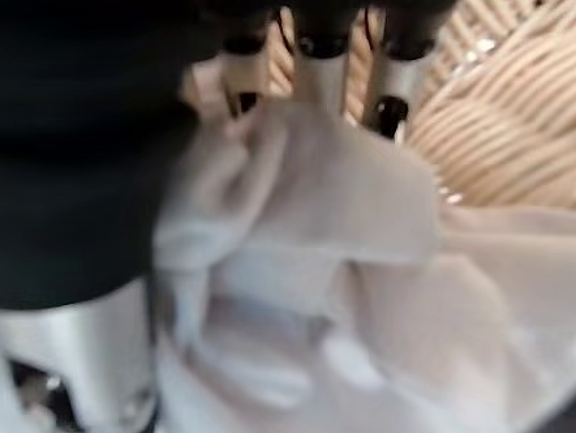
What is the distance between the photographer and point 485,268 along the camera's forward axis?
0.12 m

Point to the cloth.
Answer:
[312, 307]

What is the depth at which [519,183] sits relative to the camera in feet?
0.64

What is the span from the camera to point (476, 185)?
206 mm

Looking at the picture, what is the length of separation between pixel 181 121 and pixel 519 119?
0.20 m

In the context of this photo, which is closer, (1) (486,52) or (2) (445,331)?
(2) (445,331)

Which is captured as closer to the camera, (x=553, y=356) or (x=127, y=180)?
(x=127, y=180)

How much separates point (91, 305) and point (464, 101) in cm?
22.4

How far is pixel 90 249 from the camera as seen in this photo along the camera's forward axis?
0.218ft

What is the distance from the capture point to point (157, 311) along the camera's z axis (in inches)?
3.74

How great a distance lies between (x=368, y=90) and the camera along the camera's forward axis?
4.93 inches

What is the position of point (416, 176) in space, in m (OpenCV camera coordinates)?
(0.033, -0.010, 0.110)

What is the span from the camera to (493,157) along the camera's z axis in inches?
8.19

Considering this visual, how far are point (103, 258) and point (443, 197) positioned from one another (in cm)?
18.2

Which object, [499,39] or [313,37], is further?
[499,39]

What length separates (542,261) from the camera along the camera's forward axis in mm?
123

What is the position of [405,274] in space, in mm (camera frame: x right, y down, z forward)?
(33, 16, 116)

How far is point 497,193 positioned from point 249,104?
0.13 m
